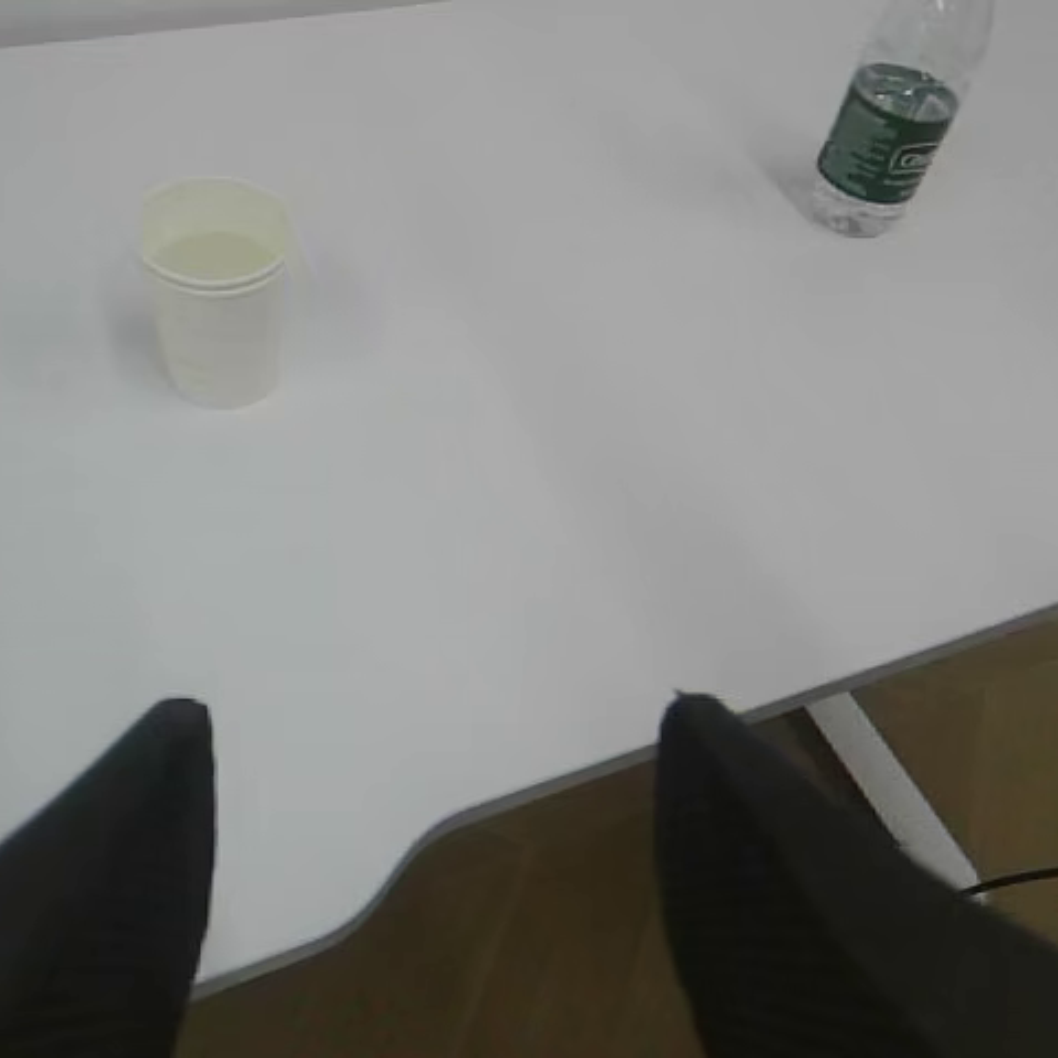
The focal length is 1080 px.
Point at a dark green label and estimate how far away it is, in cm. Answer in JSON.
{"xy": [880, 153], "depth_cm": 59.8}
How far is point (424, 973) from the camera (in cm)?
104.2
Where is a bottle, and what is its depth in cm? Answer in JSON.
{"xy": [929, 45], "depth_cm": 56.0}
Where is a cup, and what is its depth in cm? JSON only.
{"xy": [219, 236], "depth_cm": 49.5}
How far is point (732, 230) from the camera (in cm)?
63.0
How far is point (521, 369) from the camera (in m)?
0.54
